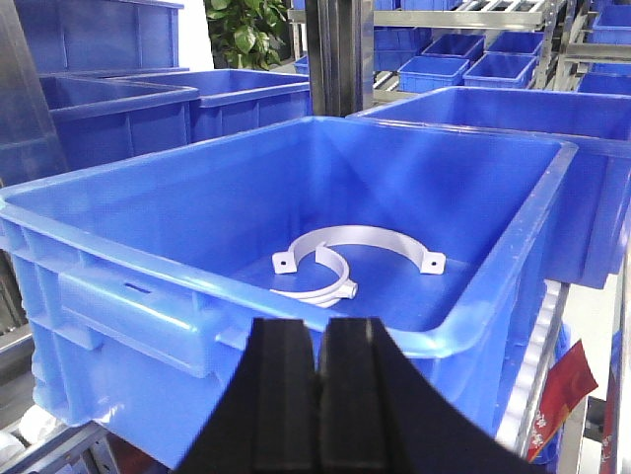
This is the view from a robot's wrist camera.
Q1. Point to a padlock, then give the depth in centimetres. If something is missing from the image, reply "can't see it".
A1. can't see it

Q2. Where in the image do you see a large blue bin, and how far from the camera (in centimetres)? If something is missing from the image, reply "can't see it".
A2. (x=148, y=266), 23.5 centimeters

